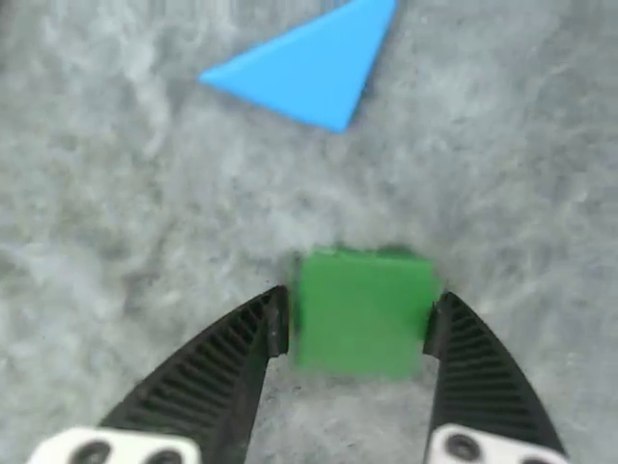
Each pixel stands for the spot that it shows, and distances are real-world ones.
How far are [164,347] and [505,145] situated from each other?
0.363 feet

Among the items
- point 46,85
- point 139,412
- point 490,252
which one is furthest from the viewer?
point 490,252

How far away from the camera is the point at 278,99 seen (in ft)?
0.332

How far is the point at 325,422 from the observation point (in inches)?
5.50

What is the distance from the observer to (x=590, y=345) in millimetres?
139

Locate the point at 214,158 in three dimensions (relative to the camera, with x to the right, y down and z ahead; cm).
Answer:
(-2.6, -1.9, 11.1)

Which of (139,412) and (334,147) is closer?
(139,412)

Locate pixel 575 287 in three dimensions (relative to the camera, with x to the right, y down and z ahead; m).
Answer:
(0.077, 0.017, 0.131)

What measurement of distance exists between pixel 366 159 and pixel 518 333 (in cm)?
7.3

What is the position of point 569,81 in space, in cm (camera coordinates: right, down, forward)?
(6.4, -3.9, 11.2)

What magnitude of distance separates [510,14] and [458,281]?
0.071 meters

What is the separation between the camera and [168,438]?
0.242 ft

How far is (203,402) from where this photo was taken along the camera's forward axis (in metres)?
0.085

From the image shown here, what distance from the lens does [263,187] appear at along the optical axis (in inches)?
4.49

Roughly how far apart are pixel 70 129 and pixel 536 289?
134 millimetres

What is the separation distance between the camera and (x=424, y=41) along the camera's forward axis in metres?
0.106

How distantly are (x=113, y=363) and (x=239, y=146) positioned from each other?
7.4 cm

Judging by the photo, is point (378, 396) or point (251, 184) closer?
point (251, 184)

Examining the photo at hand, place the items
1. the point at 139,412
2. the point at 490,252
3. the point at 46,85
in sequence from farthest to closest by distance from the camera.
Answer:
the point at 490,252 > the point at 46,85 > the point at 139,412

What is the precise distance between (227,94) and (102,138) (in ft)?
0.107

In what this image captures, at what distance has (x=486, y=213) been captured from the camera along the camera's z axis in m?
0.121

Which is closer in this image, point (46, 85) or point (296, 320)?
point (46, 85)

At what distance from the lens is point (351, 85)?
0.102m
